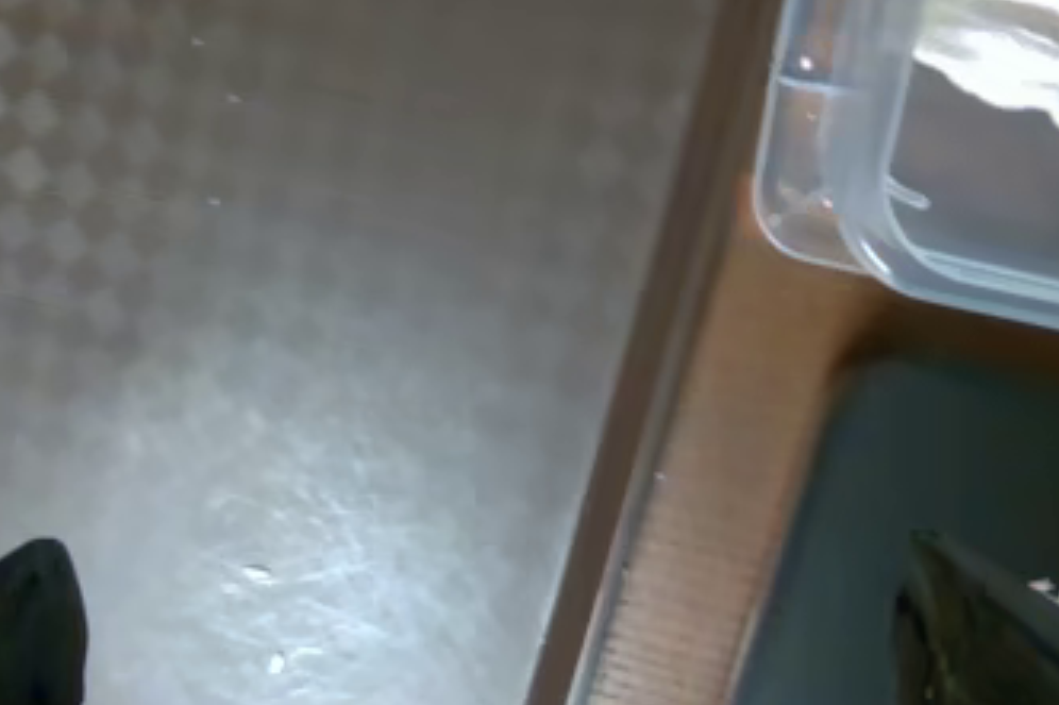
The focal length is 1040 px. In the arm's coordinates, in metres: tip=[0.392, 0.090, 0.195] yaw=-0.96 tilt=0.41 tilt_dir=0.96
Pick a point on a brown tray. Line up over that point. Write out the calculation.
Brown tray: at (253, 17)
Going straight down, the gripper lands at: (574, 340)
Gap right in the image ≈ -0.094 m
Gap up in the image ≈ 0.092 m
Image right, in the arm's axes = (cos(yaw), sin(yaw)) = (cos(-0.96), sin(-0.96)) = (0.574, -0.819)
Image up, in the arm's axes = (-sin(yaw), cos(yaw)) = (0.819, 0.574)
Move = gap right × image right + gap up × image up = -0.094 × (0.574, -0.819) + 0.092 × (0.819, 0.574) = (0.021, 0.130) m
Goal = tip + move = (0.392, 0.090) + (0.021, 0.130) = (0.413, 0.220) m
Distance to move = √(0.021² + 0.130²) = 0.132 m
Already lined up (within 0.02 m)? 0.132 ≥ 0.02, so no
